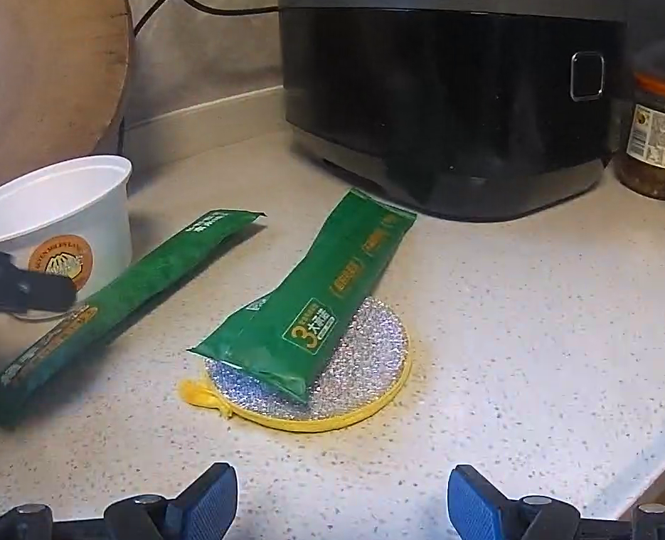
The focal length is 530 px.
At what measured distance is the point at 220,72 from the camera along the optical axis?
0.608 metres

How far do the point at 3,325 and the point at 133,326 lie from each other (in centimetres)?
12.1

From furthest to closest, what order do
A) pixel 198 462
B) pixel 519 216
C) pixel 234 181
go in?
1. pixel 234 181
2. pixel 519 216
3. pixel 198 462

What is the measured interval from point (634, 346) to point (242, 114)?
0.519 m

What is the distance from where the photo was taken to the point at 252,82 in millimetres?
635

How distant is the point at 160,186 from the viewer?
544 millimetres

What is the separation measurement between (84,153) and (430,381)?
35.8 cm

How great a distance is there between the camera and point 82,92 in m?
0.420

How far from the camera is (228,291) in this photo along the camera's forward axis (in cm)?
35.1

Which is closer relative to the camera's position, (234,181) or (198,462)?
(198,462)

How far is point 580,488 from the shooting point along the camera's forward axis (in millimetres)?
193

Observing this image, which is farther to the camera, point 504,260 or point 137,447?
point 504,260

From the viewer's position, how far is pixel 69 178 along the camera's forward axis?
15.90 inches

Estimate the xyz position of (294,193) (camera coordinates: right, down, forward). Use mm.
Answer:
(-35, -72, 491)

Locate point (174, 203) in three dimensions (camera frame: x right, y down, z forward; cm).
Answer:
(-15.2, -6.7, 49.9)

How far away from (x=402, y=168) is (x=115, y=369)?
26.0 cm

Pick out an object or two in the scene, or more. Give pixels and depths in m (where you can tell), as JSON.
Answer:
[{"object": "wider green packet", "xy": [326, 289], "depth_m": 0.271}, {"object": "worktop", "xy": [513, 324], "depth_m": 0.296}, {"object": "jar", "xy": [657, 135], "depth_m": 0.421}, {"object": "black cooker", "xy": [447, 75], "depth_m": 0.361}, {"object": "white cup", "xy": [52, 220]}, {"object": "long green packet", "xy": [120, 312], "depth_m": 0.315}]

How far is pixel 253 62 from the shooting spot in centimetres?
62.4
